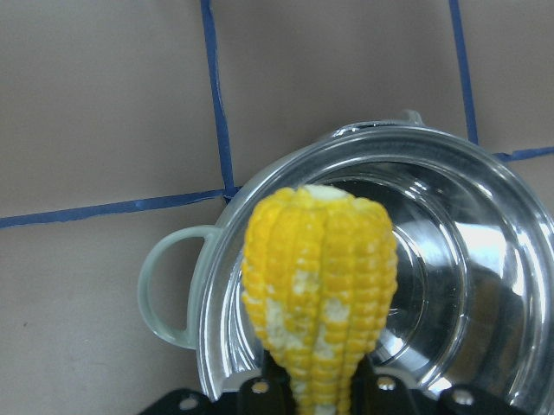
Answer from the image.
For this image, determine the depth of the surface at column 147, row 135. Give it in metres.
The depth is 0.350 m.
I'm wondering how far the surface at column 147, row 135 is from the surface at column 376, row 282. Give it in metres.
I'd say 0.281 m.
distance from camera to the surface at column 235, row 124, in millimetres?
The surface at column 235, row 124 sits about 360 mm away.
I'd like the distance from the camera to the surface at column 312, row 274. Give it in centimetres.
Maybe 12.1 cm.
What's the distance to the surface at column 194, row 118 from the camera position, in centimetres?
It's 35.5 cm away.
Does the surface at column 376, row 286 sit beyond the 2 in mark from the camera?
yes
